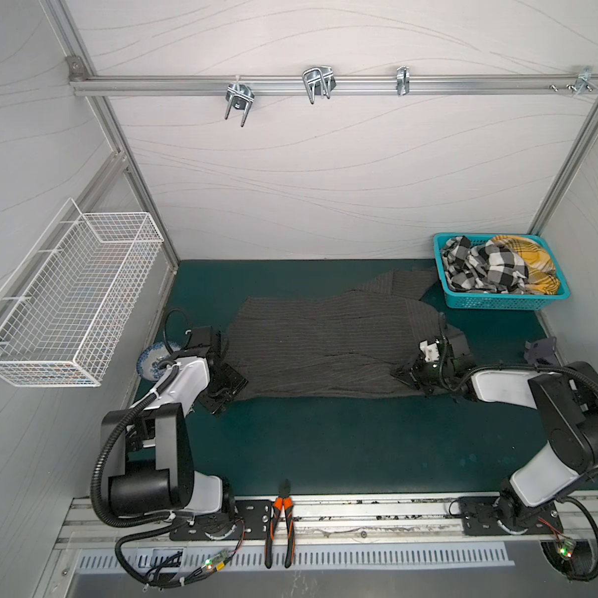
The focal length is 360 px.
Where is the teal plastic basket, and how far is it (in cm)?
(459, 299), 105.7 cm
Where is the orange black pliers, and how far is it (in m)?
(284, 503), 0.763 m
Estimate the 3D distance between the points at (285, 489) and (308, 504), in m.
0.058
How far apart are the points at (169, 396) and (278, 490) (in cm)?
41.6
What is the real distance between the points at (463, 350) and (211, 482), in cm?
54.7
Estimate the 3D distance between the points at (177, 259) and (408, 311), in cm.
80.1
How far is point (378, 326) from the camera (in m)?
1.068
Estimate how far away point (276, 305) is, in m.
1.109
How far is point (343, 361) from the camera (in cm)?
96.7
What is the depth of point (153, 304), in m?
1.184
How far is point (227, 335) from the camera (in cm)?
103.7
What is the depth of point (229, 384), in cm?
80.7
